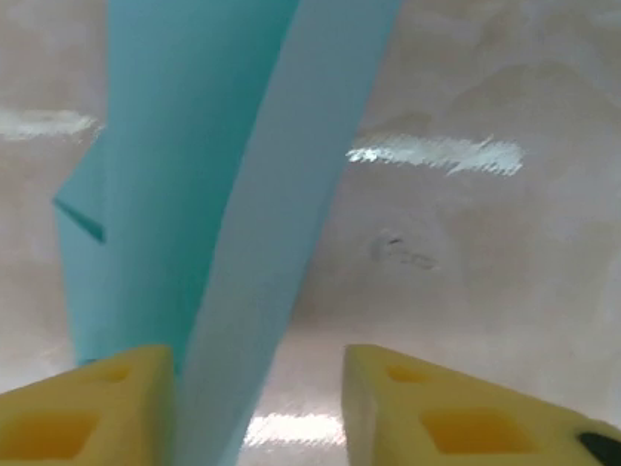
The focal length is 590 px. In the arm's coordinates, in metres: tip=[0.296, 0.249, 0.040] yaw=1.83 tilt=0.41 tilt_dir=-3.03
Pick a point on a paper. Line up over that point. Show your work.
Paper: at (251, 11)
Going straight down, the gripper lands at: (250, 314)
Gap right in the image ≈ 0.000 m
Gap up in the image ≈ 0.063 m
Image right, in the arm's axes = (cos(yaw), sin(yaw)) = (cos(1.83), sin(1.83)) = (-0.256, 0.967)
Image up, in the arm's axes = (-sin(yaw), cos(yaw)) = (-0.967, -0.256)
Move = gap right × image right + gap up × image up = 0.000 × (-0.256, 0.967) + 0.063 × (-0.967, -0.256) = (-0.061, -0.016) m
Goal = tip + move = (0.296, 0.249) + (-0.061, -0.016) = (0.235, 0.233) m
Distance to move = √((-0.061)² + (-0.016)²) = 0.063 m
Already lined up (within 0.02 m)? 0.063 ≥ 0.02, so no
